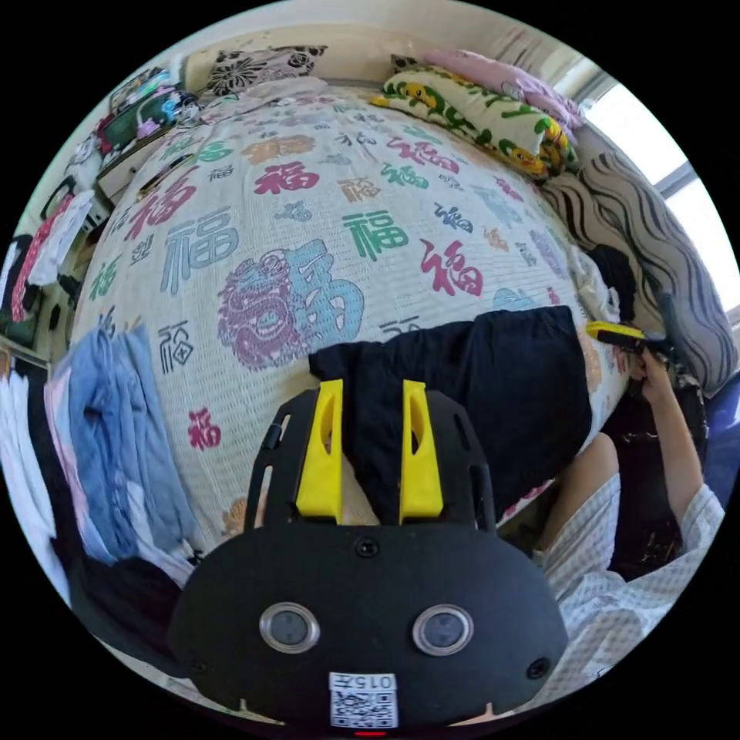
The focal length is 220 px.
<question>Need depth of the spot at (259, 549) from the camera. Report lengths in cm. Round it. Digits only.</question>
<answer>4</answer>
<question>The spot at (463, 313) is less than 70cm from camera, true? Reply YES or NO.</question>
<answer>YES</answer>
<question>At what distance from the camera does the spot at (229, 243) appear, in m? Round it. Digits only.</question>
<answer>0.26</answer>
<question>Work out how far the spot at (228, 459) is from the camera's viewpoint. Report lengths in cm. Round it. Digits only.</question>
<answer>22</answer>
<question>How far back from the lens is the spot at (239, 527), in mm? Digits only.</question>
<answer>205</answer>
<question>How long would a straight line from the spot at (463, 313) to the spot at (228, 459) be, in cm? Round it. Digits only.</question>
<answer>39</answer>
